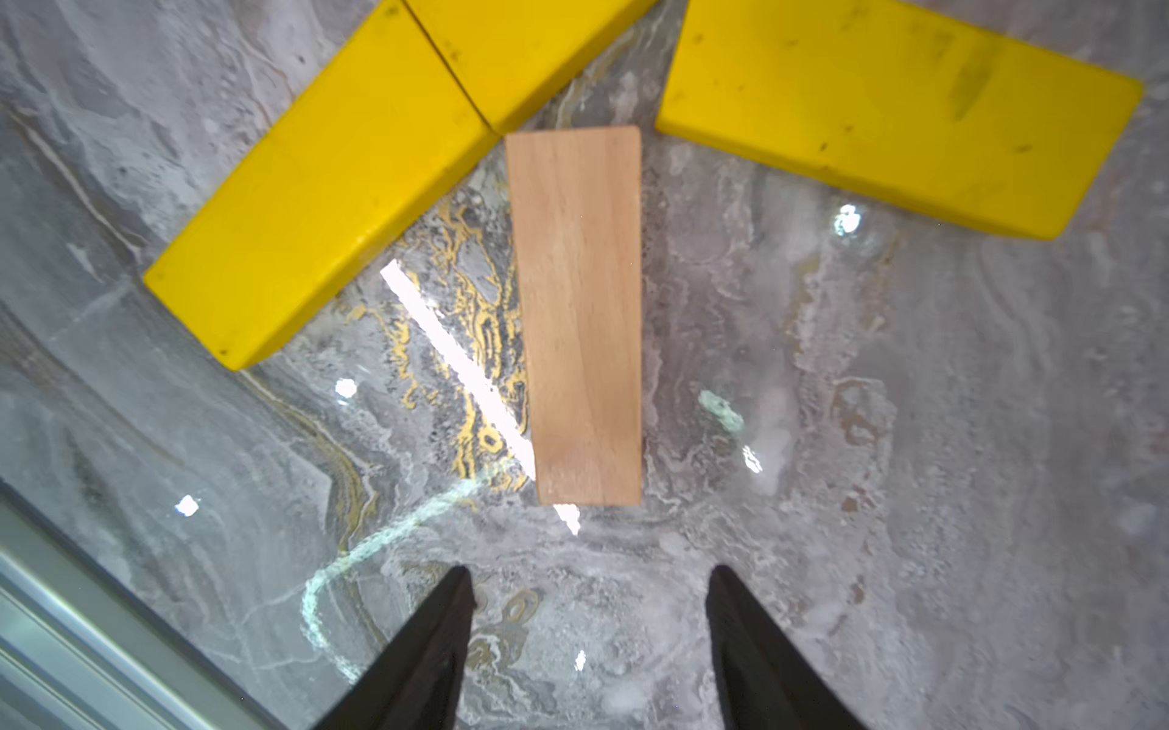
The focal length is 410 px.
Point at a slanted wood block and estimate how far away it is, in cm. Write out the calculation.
Pixel: (578, 310)
Opposite edges: (572, 129), (580, 506)
Span in pixels = sqrt((580 - 572)^2 + (506 - 129)^2) = 377 px
Real span ≈ 8.8 cm
Depth = focal length * real span / span in pixels = 410 * 8.8 / 377 = 9.6 cm
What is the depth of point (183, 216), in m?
0.111
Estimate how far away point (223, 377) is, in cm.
12.6
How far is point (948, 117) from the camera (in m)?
0.083
